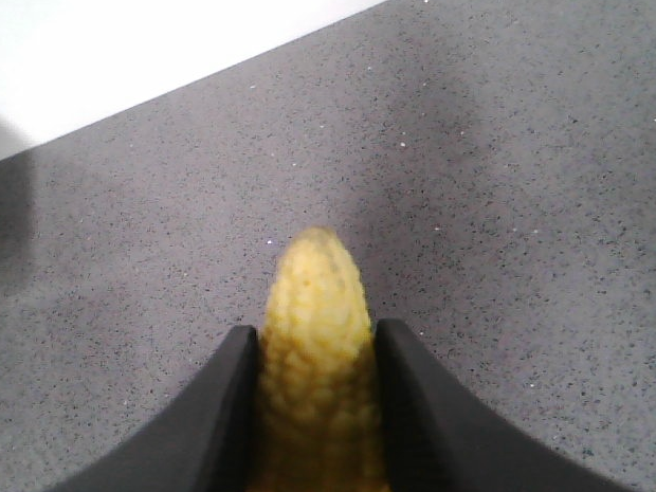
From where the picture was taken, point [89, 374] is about 18in away.
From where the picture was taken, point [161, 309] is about 18in away.
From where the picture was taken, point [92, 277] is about 19in away.
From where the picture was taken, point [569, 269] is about 14in away.
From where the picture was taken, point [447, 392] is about 3in away.
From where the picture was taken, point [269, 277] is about 17in away.
